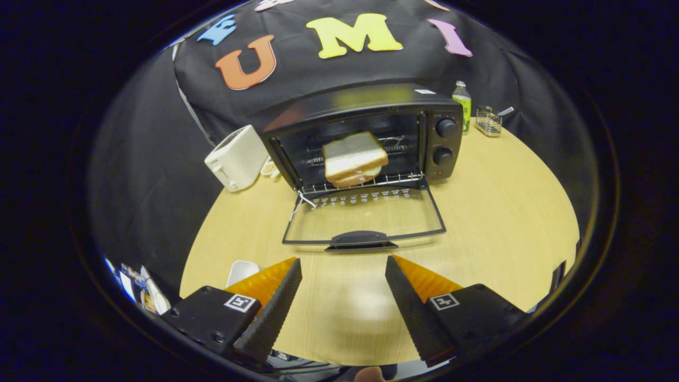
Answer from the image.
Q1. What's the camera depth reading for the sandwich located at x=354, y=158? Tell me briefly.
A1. From where the picture was taken, the sandwich located at x=354, y=158 is about 28 centimetres away.

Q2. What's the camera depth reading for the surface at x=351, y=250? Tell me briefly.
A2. From where the picture was taken, the surface at x=351, y=250 is about 26 centimetres away.

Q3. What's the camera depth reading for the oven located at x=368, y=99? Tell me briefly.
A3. From where the picture was taken, the oven located at x=368, y=99 is about 24 centimetres away.

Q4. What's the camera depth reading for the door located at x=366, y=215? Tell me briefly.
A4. From where the picture was taken, the door located at x=366, y=215 is about 32 centimetres away.

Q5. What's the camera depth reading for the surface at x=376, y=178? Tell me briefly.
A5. From where the picture was taken, the surface at x=376, y=178 is about 32 centimetres away.

